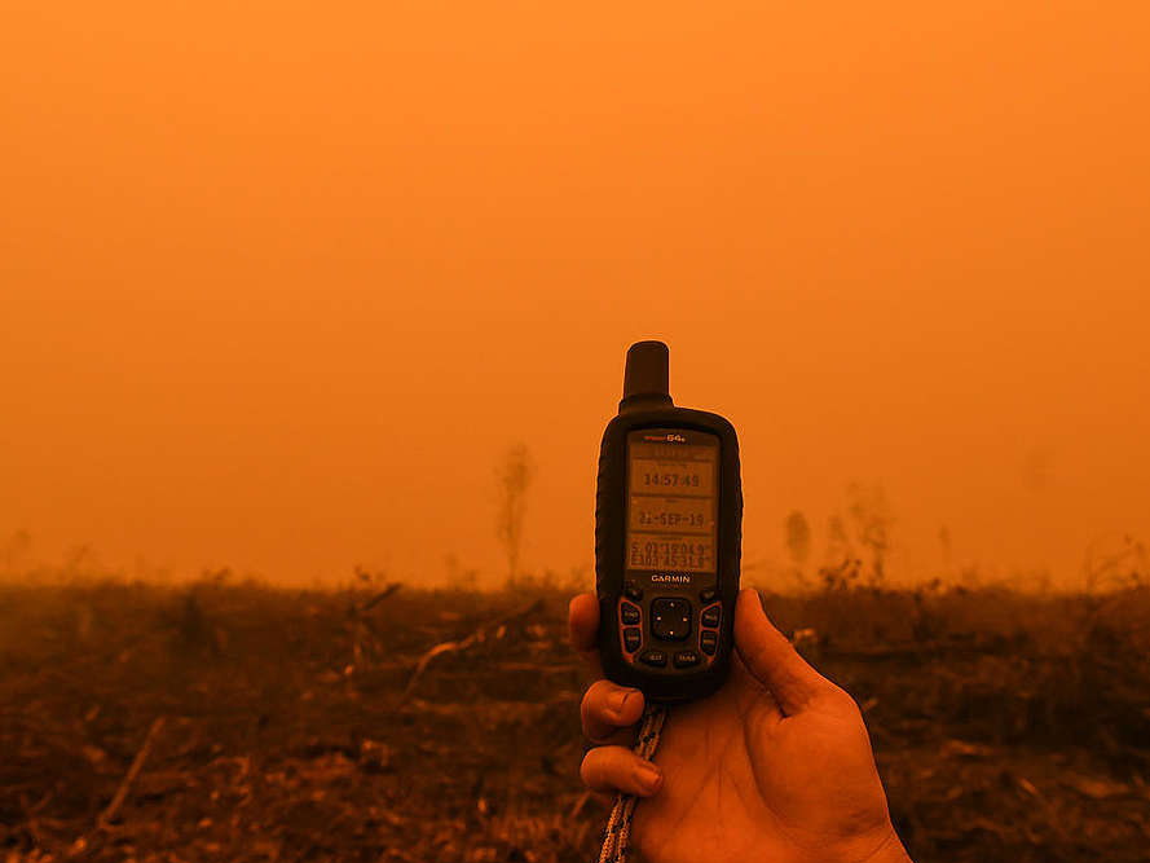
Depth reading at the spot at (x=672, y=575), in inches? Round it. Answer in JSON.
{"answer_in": 17}
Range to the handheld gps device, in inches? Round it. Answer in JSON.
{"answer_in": 17}
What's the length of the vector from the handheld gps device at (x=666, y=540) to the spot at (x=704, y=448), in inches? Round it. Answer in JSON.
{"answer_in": 2}
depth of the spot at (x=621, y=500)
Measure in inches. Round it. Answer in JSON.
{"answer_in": 17}
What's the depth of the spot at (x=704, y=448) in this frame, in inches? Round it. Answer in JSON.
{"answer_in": 17}
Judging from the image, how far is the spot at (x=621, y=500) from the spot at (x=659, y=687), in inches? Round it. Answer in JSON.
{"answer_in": 3}
